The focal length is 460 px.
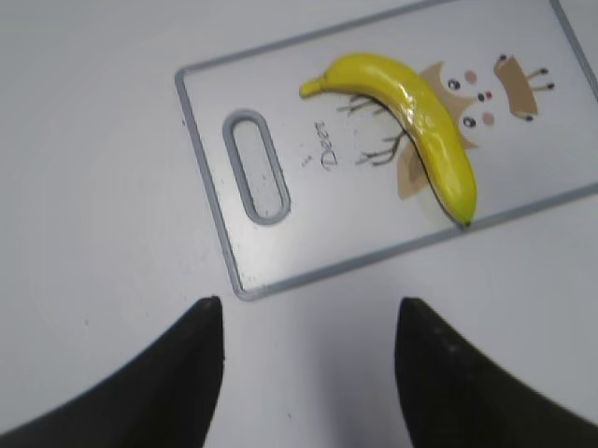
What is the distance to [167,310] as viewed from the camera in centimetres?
37.9

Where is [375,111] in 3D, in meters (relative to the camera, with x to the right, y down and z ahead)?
(0.064, -0.085, 0.394)

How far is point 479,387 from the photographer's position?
7.7cm

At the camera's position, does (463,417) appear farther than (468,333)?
No

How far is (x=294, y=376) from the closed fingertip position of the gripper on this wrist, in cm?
26.9

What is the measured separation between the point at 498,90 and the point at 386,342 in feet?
0.77

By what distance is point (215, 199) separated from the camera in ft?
1.27

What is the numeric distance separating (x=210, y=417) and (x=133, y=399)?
0.125 feet

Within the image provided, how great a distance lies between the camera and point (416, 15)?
40.8 cm

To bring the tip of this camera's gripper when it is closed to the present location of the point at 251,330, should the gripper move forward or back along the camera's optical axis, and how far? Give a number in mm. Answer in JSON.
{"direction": "forward", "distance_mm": 255}

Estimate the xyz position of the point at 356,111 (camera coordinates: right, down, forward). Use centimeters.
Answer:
(4.8, -8.5, 39.5)

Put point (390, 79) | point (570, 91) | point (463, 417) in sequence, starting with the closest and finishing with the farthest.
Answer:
1. point (463, 417)
2. point (390, 79)
3. point (570, 91)

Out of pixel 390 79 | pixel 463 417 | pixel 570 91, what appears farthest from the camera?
pixel 570 91

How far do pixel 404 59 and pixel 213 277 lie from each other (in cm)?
24.9

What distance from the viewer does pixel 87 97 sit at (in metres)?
0.41

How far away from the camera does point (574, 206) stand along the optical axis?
38.5cm

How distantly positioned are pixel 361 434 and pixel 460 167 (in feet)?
0.73

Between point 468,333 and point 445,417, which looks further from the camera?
point 468,333

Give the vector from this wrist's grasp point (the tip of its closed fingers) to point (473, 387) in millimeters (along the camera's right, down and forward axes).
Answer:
(27, -3, -43)

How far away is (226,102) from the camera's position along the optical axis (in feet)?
1.32

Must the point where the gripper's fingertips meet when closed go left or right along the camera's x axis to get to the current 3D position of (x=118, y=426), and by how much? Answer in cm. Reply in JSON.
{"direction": "left", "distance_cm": 2.8}

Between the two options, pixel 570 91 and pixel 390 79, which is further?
pixel 570 91

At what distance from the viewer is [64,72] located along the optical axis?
1.361ft

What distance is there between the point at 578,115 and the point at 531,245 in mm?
119

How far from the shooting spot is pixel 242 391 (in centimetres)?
36.8

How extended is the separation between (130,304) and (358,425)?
0.681 ft

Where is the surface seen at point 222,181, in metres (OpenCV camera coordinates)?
(-0.067, -0.025, 0.391)
